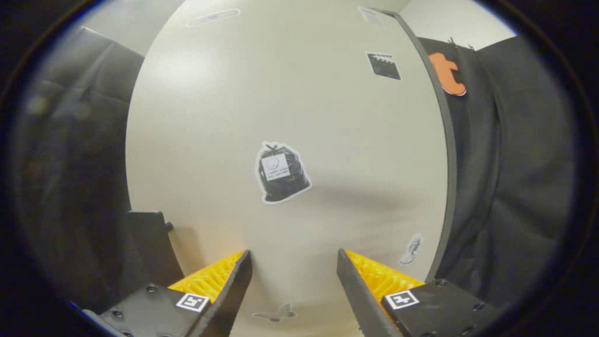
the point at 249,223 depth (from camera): 6.1 inches
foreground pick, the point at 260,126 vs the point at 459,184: the point at 260,126
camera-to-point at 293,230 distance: 6.4 inches
